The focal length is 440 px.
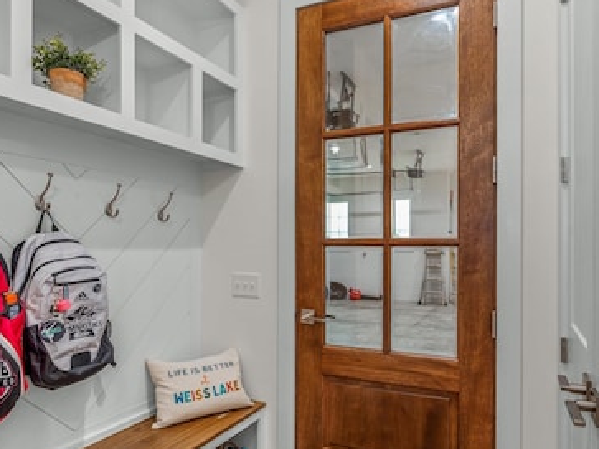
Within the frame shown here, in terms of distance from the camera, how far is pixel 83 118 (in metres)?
1.42

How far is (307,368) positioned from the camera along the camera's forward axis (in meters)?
1.92

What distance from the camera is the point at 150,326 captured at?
195cm

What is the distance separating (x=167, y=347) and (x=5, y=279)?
0.85 meters

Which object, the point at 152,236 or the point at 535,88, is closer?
the point at 535,88

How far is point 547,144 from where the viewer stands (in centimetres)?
151

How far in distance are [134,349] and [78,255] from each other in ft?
1.78

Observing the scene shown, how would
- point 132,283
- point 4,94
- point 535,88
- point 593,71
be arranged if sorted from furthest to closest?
point 132,283, point 535,88, point 4,94, point 593,71

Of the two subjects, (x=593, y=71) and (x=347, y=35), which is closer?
(x=593, y=71)

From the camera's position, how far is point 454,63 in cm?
169

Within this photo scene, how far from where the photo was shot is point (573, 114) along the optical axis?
1240 millimetres

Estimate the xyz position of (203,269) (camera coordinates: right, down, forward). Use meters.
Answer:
(-0.47, 0.23, 2.23)

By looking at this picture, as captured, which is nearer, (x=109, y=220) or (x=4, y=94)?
(x=4, y=94)

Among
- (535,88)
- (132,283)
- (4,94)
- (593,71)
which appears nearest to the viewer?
(593,71)

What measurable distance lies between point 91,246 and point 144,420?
2.49ft

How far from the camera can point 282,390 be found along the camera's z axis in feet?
6.47

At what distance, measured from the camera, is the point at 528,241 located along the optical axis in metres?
1.53

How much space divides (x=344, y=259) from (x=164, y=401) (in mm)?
937

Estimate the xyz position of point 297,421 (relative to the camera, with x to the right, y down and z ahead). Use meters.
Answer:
(0.00, 0.88, 1.94)

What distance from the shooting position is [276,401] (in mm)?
1999

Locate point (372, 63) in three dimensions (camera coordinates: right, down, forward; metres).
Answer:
(0.32, -0.68, 1.86)

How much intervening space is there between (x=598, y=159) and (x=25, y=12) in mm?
1481

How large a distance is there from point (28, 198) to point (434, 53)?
1563 millimetres
